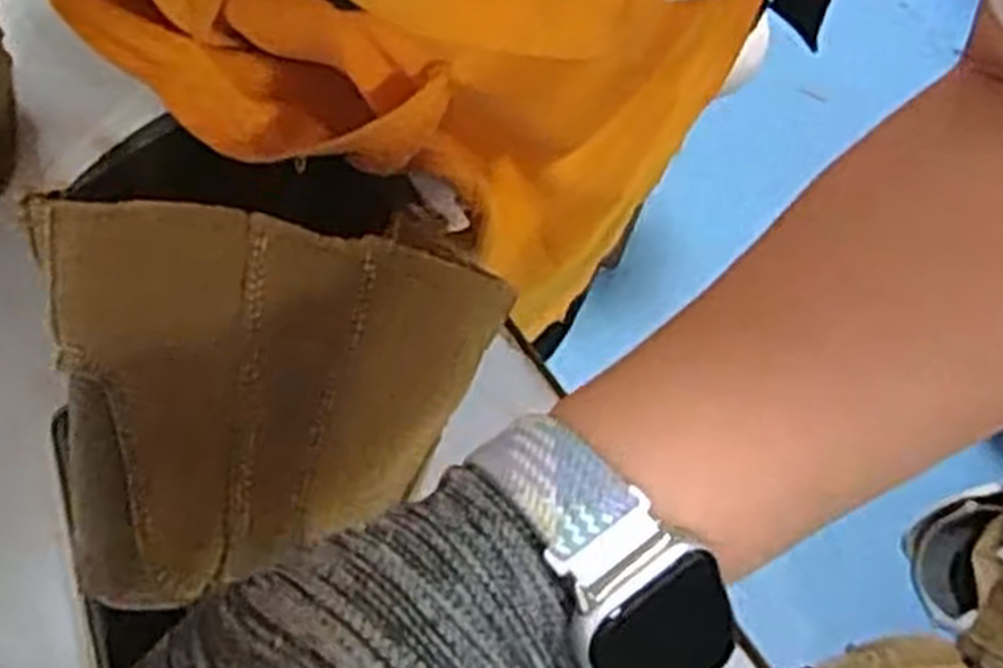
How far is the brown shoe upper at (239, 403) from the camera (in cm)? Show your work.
Edges: (47, 301), (512, 301)
Real span ≈ 15.3 cm
Span in the image = 512 − 47 = 465 px
Focal length ≈ 1120 px
Depth = focal length × real span ÷ span in the image = 1120 × 15.3 ÷ 465 = 36.9 cm
